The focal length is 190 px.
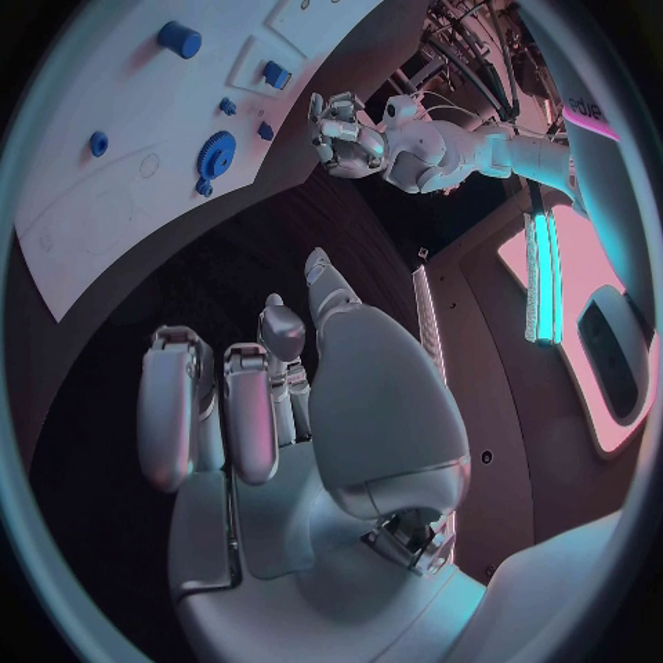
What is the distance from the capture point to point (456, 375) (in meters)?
1.46

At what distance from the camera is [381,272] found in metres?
1.86

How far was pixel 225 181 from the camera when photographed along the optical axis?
25.8 cm

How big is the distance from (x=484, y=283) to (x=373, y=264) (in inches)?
53.58

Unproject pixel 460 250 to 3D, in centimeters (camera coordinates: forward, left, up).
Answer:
(221.0, -196.6, 94.8)

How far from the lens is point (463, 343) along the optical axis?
1566 millimetres

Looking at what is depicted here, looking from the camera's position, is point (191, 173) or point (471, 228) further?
point (471, 228)

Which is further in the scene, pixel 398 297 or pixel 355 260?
pixel 398 297

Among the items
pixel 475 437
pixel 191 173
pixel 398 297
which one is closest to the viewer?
pixel 191 173

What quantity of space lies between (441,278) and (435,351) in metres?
1.00

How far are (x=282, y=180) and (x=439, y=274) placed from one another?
2556mm

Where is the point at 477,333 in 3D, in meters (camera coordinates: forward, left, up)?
(1.488, -1.495, -0.016)

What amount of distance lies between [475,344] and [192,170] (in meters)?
2.07

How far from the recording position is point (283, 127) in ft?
0.91

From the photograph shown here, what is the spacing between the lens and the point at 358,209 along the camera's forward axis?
203.7 cm

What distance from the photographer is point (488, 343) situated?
1349 millimetres

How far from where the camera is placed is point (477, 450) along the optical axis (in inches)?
39.59

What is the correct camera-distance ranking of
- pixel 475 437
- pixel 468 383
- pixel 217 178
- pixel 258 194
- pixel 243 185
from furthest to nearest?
1. pixel 468 383
2. pixel 475 437
3. pixel 258 194
4. pixel 243 185
5. pixel 217 178

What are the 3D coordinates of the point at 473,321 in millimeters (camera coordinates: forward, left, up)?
(1589, -1533, 87)

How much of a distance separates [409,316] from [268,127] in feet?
6.82

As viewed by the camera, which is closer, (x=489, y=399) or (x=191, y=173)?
(x=191, y=173)

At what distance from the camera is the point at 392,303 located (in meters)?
1.79

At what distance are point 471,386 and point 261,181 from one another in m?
1.81
